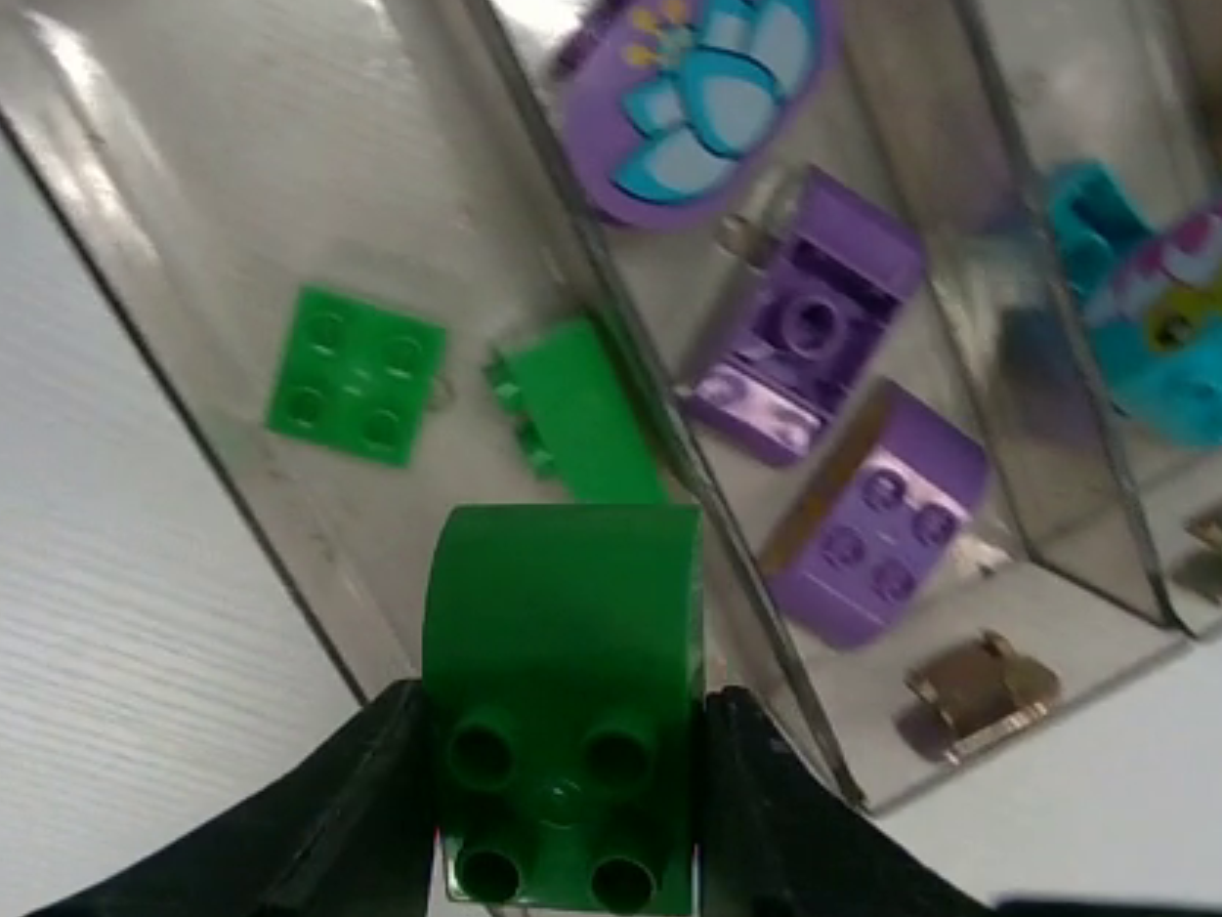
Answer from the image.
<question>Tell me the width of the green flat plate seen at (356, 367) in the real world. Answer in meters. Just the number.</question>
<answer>0.029</answer>
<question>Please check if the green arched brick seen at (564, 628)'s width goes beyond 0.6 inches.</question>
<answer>yes</answer>
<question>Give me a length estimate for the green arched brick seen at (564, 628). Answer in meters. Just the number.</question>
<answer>0.049</answer>
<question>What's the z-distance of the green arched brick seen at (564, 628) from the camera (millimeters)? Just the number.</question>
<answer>131</answer>
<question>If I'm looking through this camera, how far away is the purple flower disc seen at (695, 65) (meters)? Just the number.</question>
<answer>0.217</answer>
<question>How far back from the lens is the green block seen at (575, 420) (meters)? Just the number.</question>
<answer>0.232</answer>
